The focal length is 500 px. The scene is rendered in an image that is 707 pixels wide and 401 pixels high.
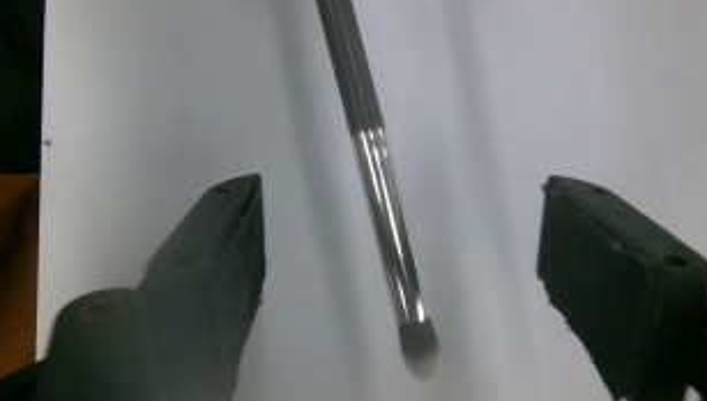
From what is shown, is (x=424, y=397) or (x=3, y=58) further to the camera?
(x=3, y=58)

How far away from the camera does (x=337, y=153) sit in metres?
0.164

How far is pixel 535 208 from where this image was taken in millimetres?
160

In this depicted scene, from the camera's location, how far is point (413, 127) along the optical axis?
6.43 inches

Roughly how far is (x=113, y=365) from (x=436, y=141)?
0.124 m

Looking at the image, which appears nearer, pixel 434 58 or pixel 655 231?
pixel 655 231

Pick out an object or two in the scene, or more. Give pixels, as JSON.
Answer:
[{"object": "brush", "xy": [378, 167]}]

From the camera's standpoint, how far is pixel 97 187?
16.7 cm

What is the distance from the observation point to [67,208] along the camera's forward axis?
16.8 cm

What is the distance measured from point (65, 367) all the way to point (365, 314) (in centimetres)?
11.2

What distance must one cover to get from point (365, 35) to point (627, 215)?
0.110 m

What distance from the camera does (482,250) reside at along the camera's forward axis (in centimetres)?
16.1

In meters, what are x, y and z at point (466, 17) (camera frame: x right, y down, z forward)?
(0.038, -0.061, 0.164)

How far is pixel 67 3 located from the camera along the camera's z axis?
6.72 inches

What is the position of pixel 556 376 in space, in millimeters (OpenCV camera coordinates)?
(64, 55, 158)

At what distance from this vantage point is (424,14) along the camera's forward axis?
0.165 meters

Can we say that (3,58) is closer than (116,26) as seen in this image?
No

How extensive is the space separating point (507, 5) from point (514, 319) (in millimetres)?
103
